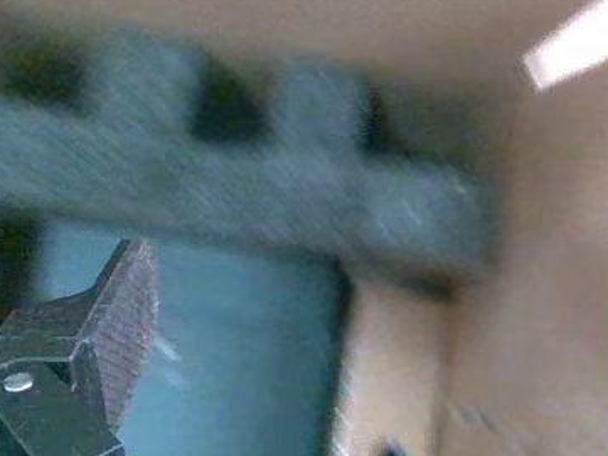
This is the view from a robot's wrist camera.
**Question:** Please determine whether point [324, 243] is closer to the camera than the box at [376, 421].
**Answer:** yes

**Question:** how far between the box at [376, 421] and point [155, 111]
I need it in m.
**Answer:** about 0.19 m

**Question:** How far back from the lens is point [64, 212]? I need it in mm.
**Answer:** about 308 mm

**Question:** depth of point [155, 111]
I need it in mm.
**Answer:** about 303 mm

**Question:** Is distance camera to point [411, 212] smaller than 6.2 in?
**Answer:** no

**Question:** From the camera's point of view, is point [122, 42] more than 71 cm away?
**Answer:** no

